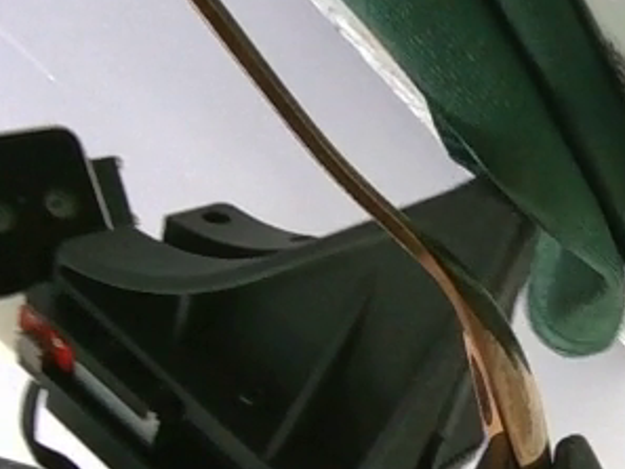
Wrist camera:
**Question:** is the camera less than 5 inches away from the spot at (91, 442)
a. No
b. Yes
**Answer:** a

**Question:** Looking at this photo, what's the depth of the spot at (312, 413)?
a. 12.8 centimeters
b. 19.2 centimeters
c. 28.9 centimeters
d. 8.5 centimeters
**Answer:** b

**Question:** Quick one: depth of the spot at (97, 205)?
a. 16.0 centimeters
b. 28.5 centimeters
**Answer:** b

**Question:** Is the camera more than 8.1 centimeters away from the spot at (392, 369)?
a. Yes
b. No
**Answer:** a

